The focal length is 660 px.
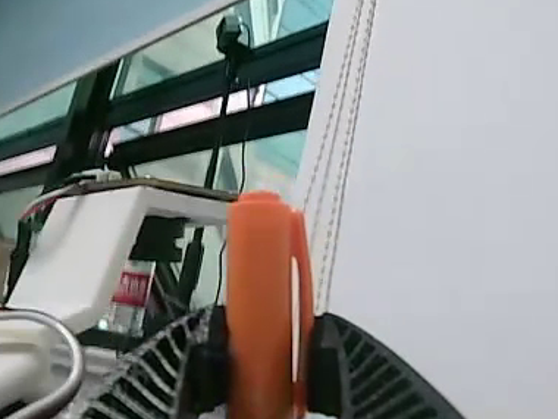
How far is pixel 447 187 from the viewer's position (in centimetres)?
61.1

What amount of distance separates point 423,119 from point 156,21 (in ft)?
1.908

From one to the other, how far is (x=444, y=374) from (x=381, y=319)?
0.287ft

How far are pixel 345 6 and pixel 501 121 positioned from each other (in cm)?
30.1

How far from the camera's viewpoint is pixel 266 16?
3.429 ft

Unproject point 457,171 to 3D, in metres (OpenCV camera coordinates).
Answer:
(0.166, -0.036, 0.608)

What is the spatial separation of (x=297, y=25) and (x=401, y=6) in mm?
328

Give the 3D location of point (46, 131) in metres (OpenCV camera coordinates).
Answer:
(-0.561, -0.189, 1.632)

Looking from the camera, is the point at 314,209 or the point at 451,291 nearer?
the point at 451,291

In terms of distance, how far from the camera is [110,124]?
4.949ft

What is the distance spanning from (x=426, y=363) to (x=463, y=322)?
0.048 meters

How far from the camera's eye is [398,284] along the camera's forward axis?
61.3cm

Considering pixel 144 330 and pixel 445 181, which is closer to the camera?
pixel 445 181

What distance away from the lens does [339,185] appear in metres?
0.716

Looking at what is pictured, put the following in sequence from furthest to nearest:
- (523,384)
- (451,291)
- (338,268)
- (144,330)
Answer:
(144,330), (338,268), (451,291), (523,384)

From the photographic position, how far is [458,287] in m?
0.563

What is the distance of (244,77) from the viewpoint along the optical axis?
111.6cm

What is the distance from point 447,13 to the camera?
680 millimetres

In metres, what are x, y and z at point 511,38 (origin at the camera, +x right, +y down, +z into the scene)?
(0.218, -0.160, 0.608)

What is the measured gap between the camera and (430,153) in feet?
2.097

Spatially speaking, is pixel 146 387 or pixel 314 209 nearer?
pixel 146 387

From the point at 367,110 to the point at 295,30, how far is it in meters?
0.375

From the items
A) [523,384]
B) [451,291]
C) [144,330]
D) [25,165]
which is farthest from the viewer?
[25,165]
